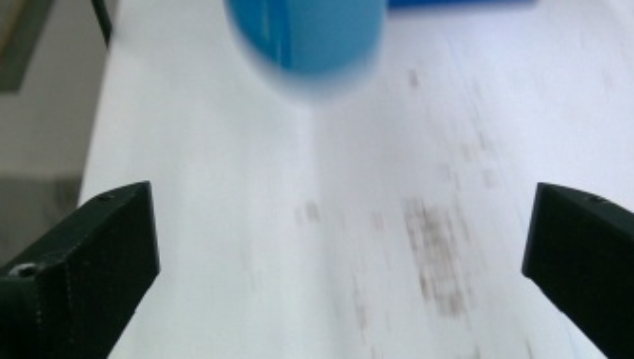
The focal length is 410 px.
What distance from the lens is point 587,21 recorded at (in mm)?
372

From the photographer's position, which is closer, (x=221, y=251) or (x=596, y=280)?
(x=596, y=280)

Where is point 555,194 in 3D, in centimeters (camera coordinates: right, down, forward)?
(5.1, 0.3, 9.0)

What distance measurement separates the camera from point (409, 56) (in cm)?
35.2

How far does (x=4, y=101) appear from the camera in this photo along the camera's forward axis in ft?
3.92

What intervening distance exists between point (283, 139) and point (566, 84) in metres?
0.23

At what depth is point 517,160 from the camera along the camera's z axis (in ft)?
0.98

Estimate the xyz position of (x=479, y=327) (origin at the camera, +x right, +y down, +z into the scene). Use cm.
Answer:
(9.4, 8.6, 24.3)

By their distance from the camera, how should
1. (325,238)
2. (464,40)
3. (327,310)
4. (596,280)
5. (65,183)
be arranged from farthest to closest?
1. (65,183)
2. (464,40)
3. (325,238)
4. (327,310)
5. (596,280)

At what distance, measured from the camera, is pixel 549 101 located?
0.33 meters

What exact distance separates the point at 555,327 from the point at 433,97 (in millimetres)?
179

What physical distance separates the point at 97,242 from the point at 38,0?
1771 millimetres

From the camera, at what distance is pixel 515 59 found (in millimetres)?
349

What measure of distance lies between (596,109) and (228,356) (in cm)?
32.0

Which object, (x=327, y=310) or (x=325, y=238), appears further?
(x=325, y=238)

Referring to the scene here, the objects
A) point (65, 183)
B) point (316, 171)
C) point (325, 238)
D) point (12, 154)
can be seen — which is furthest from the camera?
point (12, 154)

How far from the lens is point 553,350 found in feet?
0.78

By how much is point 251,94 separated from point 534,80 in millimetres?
229

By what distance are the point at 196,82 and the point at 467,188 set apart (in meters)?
0.23

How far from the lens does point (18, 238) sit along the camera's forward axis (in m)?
0.36

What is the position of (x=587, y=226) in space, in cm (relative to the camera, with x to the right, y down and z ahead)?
(5.2, 0.9, 8.2)

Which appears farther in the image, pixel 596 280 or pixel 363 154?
pixel 363 154

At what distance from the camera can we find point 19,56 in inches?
50.57
